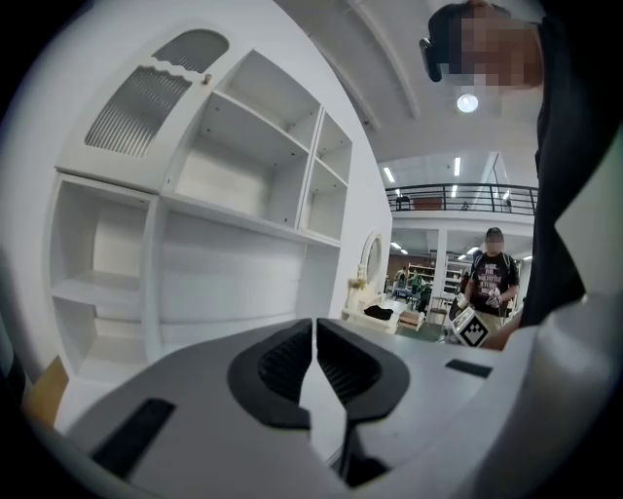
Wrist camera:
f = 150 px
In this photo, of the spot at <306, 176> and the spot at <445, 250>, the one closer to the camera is the spot at <306, 176>.
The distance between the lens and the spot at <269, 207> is 24.9 inches.
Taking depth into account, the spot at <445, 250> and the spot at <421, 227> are 33.9 inches apart.
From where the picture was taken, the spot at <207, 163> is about 17.7 inches away.
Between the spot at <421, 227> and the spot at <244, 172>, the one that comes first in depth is the spot at <244, 172>.
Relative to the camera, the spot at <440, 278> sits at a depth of 114.0 inches.
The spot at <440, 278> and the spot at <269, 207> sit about 162.8 inches from each other.
